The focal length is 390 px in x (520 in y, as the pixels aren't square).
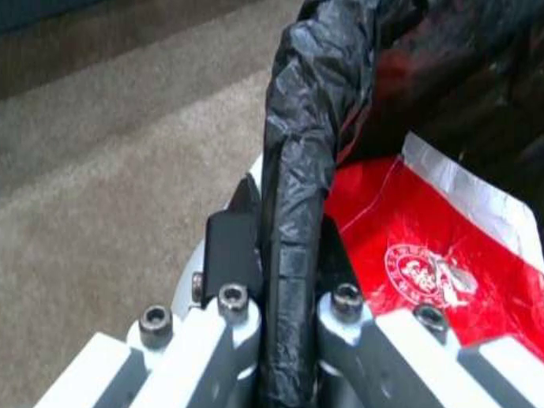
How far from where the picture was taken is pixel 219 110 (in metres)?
0.610

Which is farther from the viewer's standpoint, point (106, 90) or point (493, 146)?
point (106, 90)

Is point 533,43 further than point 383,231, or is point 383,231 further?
point 383,231

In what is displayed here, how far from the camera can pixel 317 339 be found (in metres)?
0.092

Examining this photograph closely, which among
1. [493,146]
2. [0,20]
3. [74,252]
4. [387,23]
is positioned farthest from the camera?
[74,252]

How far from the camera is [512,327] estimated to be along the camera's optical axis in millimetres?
192

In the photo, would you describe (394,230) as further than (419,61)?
Yes

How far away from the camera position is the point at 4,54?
0.554 meters

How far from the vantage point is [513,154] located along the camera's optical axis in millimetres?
216

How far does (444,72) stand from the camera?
191 mm

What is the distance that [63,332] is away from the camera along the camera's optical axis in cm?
41.3

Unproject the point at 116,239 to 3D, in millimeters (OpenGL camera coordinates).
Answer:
(-199, -34, -476)

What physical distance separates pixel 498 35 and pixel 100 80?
549 mm

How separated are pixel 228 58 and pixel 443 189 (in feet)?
1.689

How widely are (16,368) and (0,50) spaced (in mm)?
388

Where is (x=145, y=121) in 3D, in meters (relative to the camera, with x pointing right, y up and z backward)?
(-0.190, 0.094, -0.566)

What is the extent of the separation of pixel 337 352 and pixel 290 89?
53 millimetres

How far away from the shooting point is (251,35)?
706mm

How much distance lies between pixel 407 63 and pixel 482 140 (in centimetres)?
6.7

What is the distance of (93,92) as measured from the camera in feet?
1.852

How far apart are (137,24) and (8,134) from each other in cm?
25.7

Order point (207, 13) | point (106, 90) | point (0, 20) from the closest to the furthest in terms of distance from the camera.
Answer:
point (0, 20), point (106, 90), point (207, 13)

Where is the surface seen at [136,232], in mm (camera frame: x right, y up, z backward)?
(-176, -28, -487)
